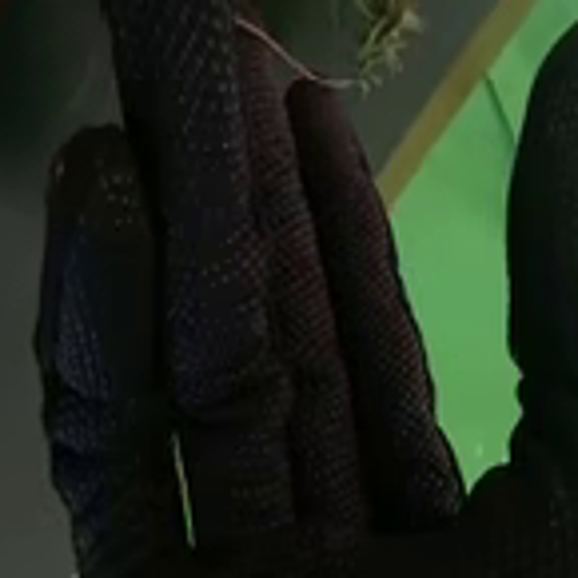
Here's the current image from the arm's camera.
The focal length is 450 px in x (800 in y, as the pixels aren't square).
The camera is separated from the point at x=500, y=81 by 1176 millimetres.
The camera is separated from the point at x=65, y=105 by 109 millimetres.
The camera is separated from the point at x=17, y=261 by 124 millimetres.
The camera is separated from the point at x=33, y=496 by 209 millimetres.
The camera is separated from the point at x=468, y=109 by 1226 millimetres.
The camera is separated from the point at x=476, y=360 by 1167 millimetres.
